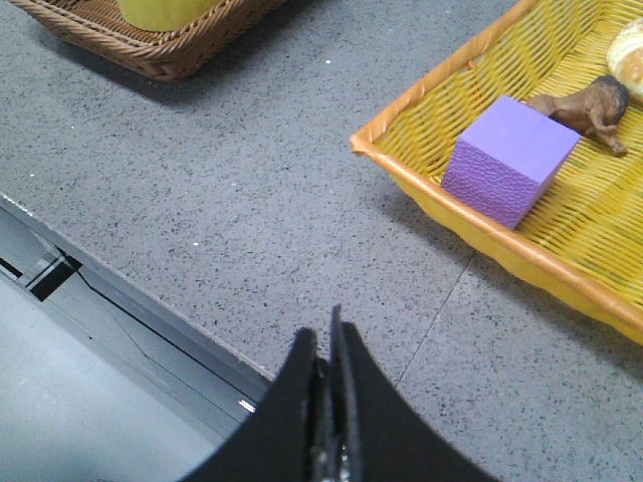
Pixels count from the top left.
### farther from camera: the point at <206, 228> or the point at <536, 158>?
point at <206, 228>

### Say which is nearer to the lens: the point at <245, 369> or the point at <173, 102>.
point at <245, 369>

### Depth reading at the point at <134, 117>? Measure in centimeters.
45.3

